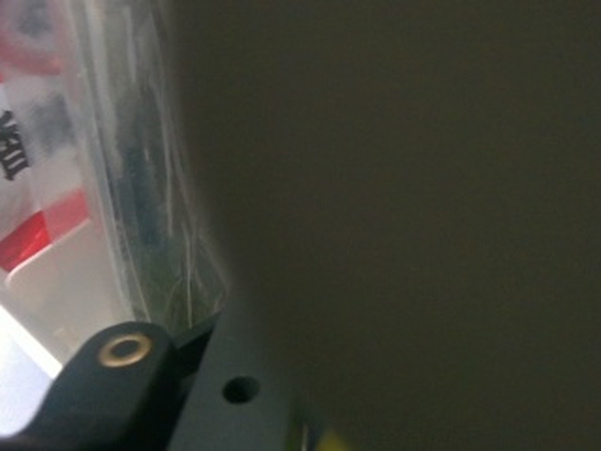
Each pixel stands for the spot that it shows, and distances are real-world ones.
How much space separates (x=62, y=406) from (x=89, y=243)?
0.17 m

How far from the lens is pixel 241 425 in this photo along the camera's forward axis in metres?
0.05

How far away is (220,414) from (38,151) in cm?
19.9

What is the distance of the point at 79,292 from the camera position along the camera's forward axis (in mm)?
201

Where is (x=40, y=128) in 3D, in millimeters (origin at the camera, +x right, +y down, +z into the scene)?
(-123, -46, 199)

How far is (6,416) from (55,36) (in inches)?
7.12

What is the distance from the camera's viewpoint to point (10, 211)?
18.3cm

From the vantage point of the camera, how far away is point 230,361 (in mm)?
54

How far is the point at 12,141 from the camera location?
0.18 m

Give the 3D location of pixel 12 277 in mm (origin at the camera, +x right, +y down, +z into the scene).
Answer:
(-118, 21, 173)

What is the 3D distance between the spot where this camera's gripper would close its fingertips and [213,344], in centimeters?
5.9

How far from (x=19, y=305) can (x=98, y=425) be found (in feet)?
0.53

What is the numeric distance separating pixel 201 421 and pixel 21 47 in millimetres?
203

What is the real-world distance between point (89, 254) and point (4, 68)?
86 millimetres

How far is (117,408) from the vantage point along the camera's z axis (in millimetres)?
48

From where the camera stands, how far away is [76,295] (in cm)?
20.0

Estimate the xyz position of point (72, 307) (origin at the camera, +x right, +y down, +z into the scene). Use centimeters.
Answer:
(-10.8, 3.9, 19.9)

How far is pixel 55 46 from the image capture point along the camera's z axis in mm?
200

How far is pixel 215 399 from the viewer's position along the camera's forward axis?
4.9 centimetres

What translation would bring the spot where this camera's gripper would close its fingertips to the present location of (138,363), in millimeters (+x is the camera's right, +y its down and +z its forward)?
(-33, 23, -52)
